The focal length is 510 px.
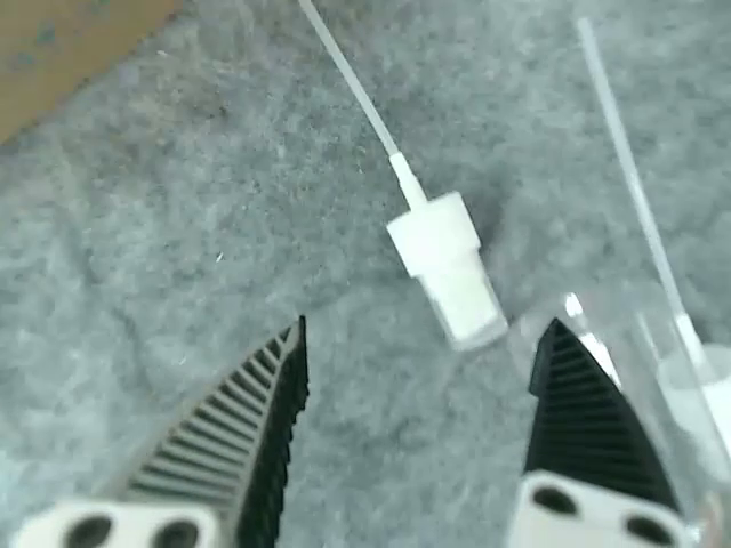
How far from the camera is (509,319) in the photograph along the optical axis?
165 millimetres

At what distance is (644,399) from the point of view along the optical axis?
0.165m

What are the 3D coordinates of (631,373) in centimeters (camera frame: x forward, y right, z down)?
(16.6, 8.5, 3.1)

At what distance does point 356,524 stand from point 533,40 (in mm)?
166

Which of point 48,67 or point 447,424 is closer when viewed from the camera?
point 48,67

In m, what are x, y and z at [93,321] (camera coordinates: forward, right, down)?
(0.159, -0.084, 0.014)

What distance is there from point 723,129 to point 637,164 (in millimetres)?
33

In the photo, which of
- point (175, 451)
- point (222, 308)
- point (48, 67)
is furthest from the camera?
point (222, 308)

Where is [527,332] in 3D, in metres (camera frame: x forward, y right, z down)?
(0.166, 0.052, 0.018)

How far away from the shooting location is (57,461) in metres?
0.157

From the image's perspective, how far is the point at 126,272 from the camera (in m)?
0.161

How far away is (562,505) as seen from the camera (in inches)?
2.93

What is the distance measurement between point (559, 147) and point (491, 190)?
2.6cm

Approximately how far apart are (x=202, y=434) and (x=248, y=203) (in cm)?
8.8

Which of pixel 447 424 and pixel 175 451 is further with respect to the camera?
pixel 447 424

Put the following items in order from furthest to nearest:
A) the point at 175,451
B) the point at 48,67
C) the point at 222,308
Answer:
1. the point at 222,308
2. the point at 48,67
3. the point at 175,451

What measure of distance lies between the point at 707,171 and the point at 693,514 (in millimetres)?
111

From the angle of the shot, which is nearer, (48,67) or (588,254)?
(48,67)

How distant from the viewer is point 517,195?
6.59 inches

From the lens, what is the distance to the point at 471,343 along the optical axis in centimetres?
15.6

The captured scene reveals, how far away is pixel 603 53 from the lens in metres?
0.171

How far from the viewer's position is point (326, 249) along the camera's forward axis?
0.164 metres

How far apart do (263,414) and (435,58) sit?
0.128m
